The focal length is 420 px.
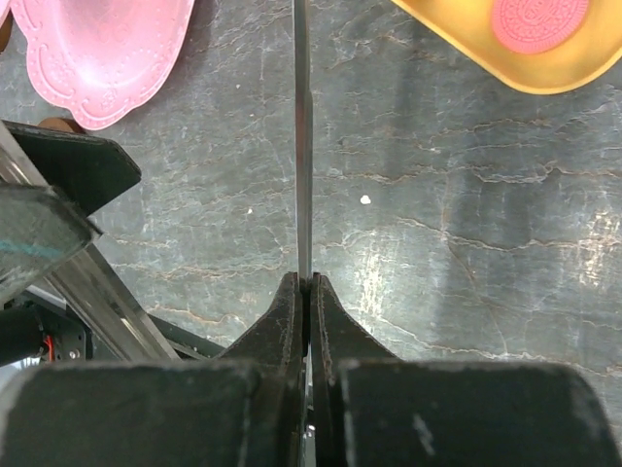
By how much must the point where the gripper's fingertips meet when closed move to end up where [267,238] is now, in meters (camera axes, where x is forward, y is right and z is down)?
(0.179, -0.032, -0.014)

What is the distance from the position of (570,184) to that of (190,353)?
332 mm

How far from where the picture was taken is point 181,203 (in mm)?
370

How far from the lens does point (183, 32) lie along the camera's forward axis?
12.58 inches

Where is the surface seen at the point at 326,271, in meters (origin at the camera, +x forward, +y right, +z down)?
(0.306, 0.011, 0.028)

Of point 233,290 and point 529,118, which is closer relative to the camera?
point 529,118

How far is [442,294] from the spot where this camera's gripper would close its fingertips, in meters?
0.145

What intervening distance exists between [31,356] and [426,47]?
52.9 centimetres

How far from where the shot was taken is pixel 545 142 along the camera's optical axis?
22.7cm

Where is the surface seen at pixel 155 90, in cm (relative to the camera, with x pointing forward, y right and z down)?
(33.8, -12.5, -11.5)

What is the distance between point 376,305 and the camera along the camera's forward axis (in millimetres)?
289

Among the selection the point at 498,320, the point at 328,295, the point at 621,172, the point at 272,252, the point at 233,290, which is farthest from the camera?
the point at 233,290

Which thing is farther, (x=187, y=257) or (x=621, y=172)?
(x=187, y=257)

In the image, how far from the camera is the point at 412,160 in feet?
0.868

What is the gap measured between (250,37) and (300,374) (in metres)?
0.296

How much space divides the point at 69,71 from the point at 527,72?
1.348 feet

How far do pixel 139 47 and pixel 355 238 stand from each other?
0.847 feet

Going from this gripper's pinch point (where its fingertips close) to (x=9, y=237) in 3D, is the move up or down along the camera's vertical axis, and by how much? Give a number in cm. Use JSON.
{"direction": "up", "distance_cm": 1.7}

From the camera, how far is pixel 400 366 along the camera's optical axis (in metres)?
0.035

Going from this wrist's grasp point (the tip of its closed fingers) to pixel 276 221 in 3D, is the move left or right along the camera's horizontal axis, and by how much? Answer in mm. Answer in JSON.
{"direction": "left", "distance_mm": 25}

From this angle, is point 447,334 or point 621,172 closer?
point 621,172

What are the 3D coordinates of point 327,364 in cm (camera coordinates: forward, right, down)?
(7.4, 0.3, 2.3)

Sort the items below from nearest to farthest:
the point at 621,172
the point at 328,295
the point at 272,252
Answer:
the point at 328,295 < the point at 621,172 < the point at 272,252

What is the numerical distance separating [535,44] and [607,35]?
32 millimetres

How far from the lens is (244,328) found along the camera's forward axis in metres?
0.352

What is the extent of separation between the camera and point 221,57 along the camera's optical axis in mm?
329

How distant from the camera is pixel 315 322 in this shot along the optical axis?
10.0 centimetres
